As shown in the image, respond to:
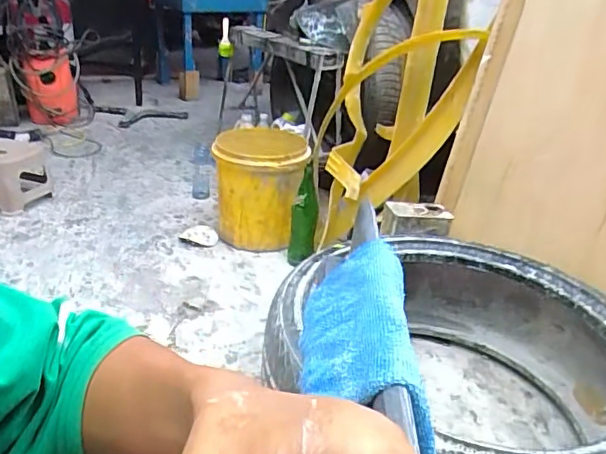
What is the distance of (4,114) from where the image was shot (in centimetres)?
216.3

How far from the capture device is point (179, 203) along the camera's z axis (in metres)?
1.764

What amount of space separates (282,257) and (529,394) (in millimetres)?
730

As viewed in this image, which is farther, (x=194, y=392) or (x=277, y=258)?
(x=277, y=258)

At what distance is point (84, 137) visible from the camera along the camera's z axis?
2.249 meters

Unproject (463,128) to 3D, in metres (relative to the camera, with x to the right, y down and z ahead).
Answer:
(0.397, -0.248, 1.366)

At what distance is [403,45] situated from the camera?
1411 millimetres

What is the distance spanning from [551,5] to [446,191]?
0.480 metres

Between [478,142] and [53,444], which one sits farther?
[478,142]

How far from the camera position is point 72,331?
0.338m

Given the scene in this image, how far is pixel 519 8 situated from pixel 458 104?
241 millimetres

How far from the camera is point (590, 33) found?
1.178 meters

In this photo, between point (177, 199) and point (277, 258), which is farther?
point (177, 199)

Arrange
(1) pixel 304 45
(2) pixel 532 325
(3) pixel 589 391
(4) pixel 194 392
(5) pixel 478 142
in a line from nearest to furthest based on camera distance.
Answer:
(4) pixel 194 392 → (3) pixel 589 391 → (2) pixel 532 325 → (5) pixel 478 142 → (1) pixel 304 45

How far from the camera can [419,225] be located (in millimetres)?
1313

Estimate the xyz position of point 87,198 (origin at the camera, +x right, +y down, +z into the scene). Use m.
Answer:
(-0.736, -0.096, 1.696)

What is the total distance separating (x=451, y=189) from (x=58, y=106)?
178.3 centimetres

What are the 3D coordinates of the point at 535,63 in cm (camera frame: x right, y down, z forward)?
(52.2, -37.2, 125.4)

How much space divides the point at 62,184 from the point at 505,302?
150.4cm

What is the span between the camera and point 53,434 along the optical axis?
1.013ft

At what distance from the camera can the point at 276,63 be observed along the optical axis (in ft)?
6.122

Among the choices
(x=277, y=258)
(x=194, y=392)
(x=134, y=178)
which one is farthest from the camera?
(x=134, y=178)

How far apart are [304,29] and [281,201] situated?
0.591 m
